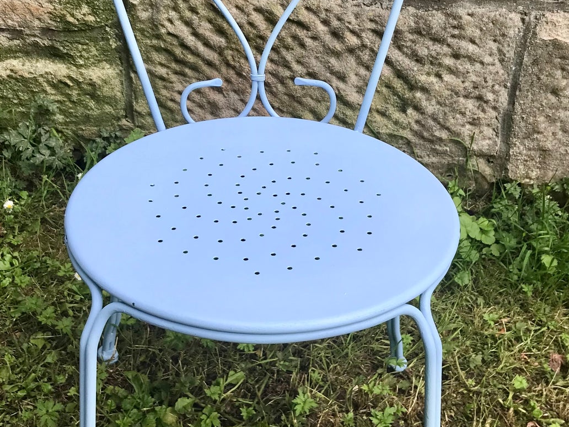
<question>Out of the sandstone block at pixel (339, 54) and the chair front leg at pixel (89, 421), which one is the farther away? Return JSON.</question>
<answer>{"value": "sandstone block"}</answer>
